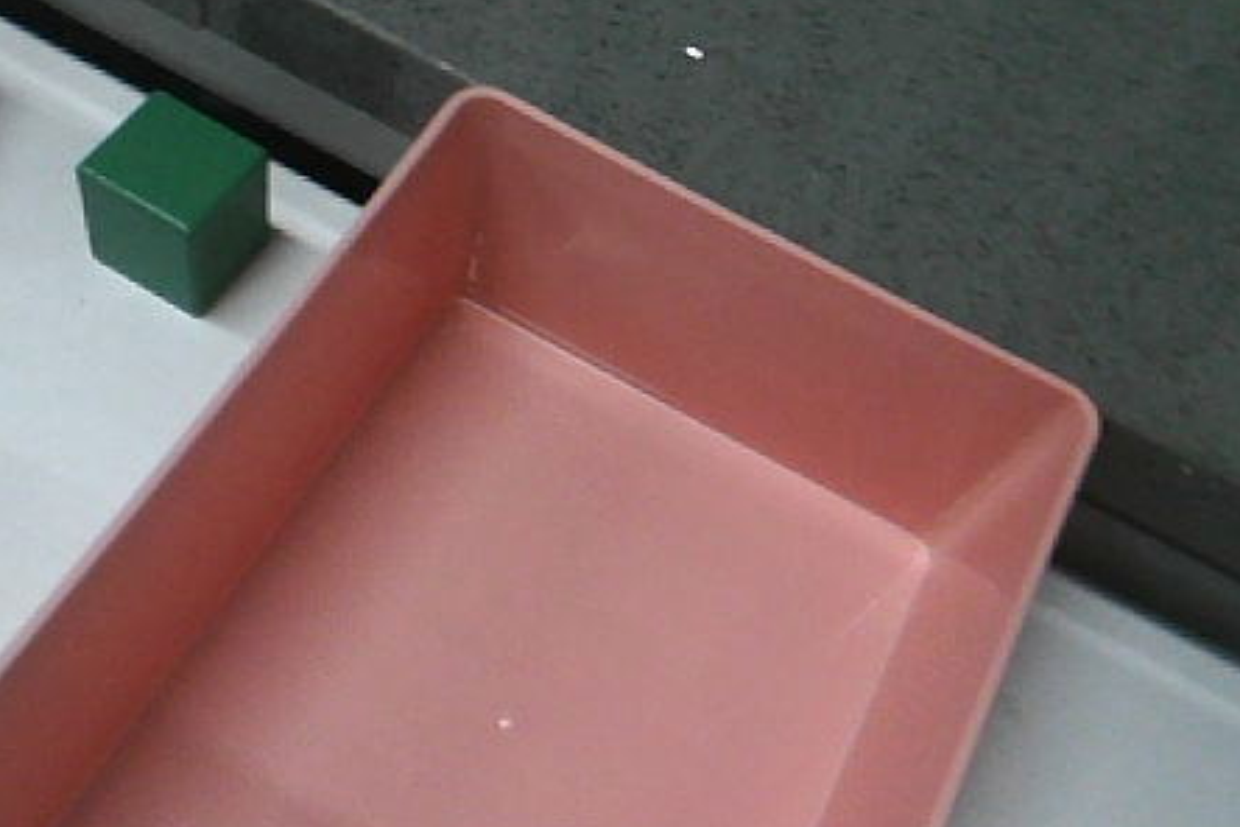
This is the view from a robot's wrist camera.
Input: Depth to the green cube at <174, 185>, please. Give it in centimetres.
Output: 47.8 centimetres.
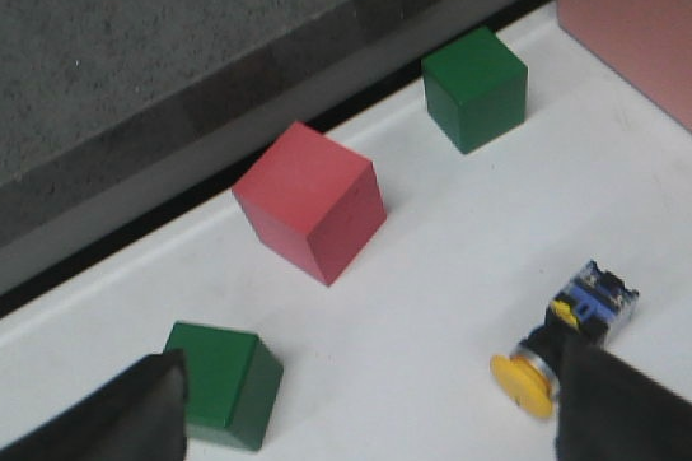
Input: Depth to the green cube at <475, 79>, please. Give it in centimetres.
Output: 37.4 centimetres.
